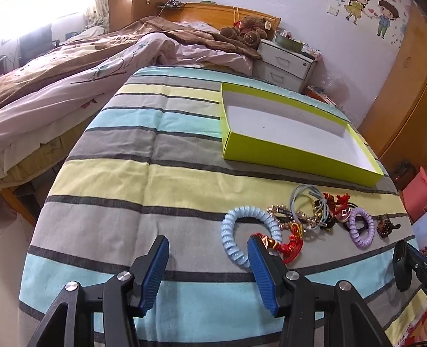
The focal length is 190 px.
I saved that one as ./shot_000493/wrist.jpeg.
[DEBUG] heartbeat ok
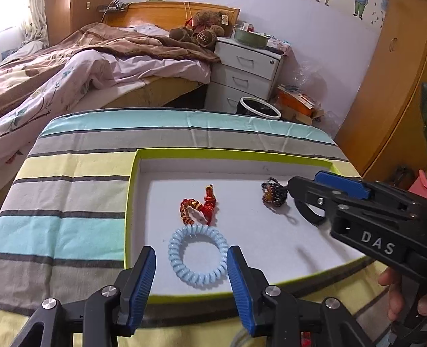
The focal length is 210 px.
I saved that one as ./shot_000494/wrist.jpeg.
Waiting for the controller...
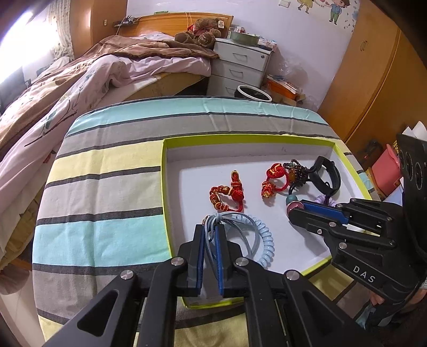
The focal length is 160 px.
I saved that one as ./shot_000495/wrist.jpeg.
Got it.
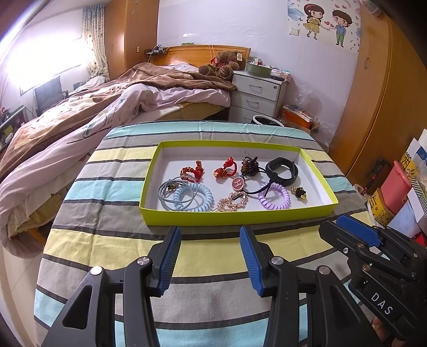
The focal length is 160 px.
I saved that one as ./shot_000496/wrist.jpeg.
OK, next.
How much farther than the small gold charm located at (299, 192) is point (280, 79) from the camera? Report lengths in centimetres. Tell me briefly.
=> by 76.7 centimeters
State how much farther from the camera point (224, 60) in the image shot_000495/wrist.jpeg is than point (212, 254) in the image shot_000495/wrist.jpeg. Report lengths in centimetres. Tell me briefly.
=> 79.6 centimeters behind.
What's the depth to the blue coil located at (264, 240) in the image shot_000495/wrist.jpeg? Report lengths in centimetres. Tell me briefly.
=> It's roughly 13.6 centimeters from the lens.
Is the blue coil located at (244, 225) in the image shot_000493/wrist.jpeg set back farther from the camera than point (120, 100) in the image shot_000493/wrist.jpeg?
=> No
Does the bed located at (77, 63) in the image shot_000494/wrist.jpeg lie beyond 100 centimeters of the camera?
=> No
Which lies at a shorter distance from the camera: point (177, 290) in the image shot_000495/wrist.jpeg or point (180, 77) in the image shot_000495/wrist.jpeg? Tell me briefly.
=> Point (177, 290) in the image shot_000495/wrist.jpeg, by the look of it.
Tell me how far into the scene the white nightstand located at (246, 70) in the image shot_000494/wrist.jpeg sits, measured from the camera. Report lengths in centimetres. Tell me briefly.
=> The white nightstand located at (246, 70) in the image shot_000494/wrist.jpeg sits about 112.6 centimeters away.
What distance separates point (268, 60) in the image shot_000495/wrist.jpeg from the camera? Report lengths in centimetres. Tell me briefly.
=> Point (268, 60) in the image shot_000495/wrist.jpeg sits about 83.2 centimeters away.
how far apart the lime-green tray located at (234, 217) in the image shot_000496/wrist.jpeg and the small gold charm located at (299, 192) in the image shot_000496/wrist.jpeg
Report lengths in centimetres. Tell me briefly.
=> They're about 12.5 centimeters apart.
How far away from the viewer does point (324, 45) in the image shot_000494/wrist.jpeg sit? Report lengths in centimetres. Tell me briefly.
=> It's 116.8 centimeters away.
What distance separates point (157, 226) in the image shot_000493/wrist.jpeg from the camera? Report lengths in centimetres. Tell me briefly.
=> Point (157, 226) in the image shot_000493/wrist.jpeg sits about 13.3 centimeters away.
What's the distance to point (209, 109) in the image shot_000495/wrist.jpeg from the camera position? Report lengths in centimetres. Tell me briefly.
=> About 25.6 centimeters.
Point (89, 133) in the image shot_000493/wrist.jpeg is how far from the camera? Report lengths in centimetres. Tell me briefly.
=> Roughly 18.7 centimeters.
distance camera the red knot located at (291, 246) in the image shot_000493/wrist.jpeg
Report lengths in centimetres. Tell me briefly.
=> That's 13.3 centimeters.
